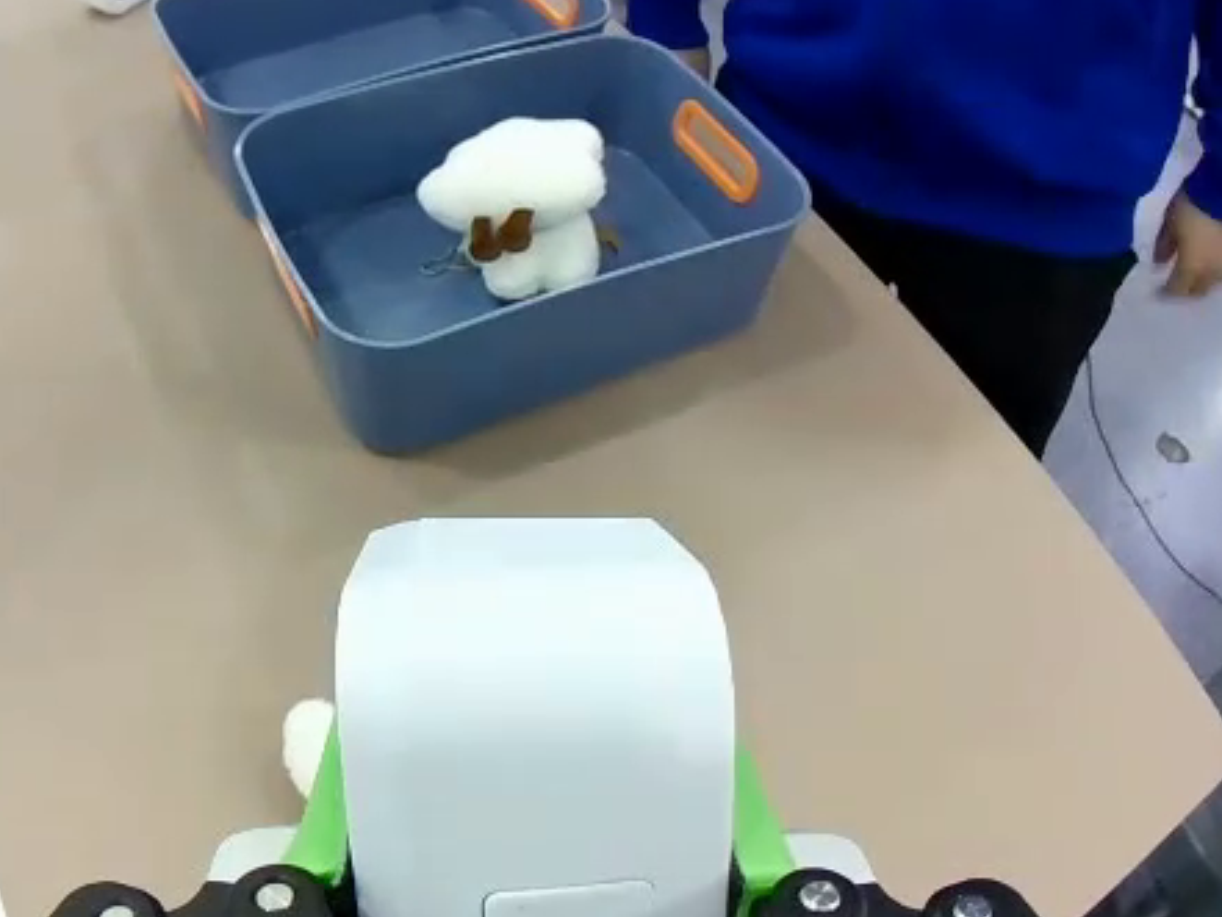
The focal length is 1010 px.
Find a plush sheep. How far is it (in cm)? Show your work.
Location: (522, 181)
Edge pixels: (425, 210), (591, 210)
Size in the image = 591 - 425 = 166 px
Real size ≈ 8.8 cm
Depth = focal length · real size / size in the image = 1010 · 8.8 / 166 = 53.5 cm
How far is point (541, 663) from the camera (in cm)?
10.8
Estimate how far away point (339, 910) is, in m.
0.108
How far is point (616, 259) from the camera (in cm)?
59.5
